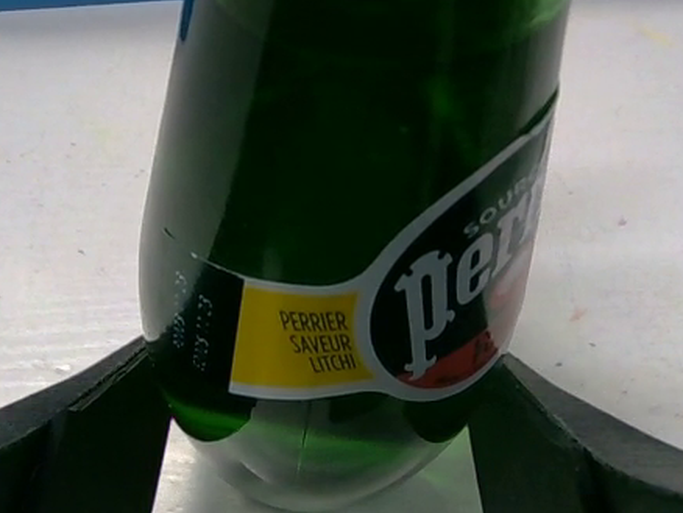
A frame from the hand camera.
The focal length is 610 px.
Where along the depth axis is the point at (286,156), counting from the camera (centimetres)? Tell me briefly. Depth: 7.8 cm.
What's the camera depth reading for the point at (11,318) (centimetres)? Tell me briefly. Roughly 18.8 cm from the viewpoint.
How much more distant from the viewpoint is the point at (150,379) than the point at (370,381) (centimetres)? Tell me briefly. Around 2.4 cm, I think.
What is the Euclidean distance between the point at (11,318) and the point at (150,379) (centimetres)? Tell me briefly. Around 9.1 cm.
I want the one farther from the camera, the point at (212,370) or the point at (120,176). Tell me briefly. Probably the point at (120,176).
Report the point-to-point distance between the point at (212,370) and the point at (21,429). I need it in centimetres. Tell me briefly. About 2.9 cm, straight-line.
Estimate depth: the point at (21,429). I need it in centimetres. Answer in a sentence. It's roughly 8.5 cm from the lens.
